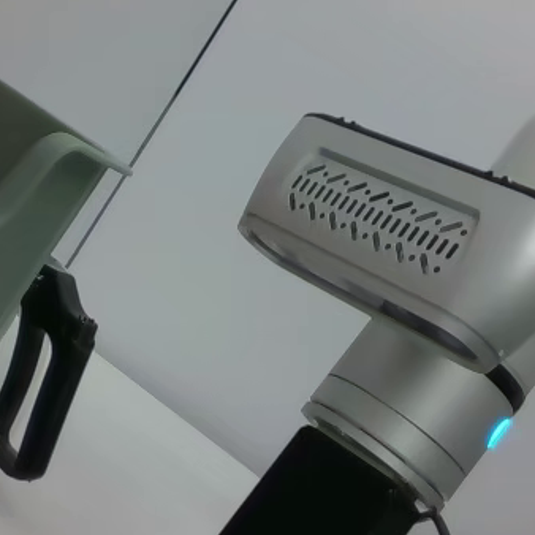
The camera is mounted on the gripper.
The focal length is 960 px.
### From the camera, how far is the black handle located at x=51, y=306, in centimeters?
Maybe 49.5 cm.

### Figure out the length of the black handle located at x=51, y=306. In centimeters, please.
That's around 10.9 cm.

